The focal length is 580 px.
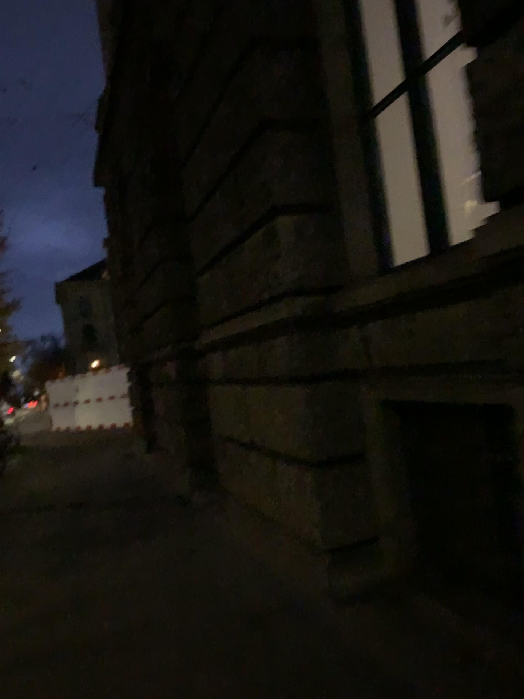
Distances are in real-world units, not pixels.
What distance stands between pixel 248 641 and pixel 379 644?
692 millimetres

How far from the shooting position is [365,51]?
147 inches

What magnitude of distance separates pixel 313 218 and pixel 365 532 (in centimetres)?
191

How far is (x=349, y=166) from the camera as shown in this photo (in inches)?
141

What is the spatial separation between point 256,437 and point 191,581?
1.10m

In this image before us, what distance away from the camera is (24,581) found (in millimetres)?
4492

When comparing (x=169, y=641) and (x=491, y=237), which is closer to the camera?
(x=491, y=237)

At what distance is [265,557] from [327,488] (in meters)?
1.10

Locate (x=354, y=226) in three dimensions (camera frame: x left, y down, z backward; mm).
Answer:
(-574, -703, -3561)

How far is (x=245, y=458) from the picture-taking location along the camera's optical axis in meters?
4.58

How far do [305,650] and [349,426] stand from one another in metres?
1.22

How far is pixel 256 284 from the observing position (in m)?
3.97

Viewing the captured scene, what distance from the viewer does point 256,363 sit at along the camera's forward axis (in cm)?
402

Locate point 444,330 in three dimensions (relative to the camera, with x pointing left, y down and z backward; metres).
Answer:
(-0.82, -0.05, -2.60)

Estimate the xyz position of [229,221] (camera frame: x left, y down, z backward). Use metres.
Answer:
(0.23, -0.89, -4.30)

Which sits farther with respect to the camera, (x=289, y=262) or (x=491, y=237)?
(x=289, y=262)

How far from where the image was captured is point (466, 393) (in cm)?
266

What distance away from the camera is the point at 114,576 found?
4402mm

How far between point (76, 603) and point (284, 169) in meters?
3.15

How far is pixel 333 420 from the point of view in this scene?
343cm
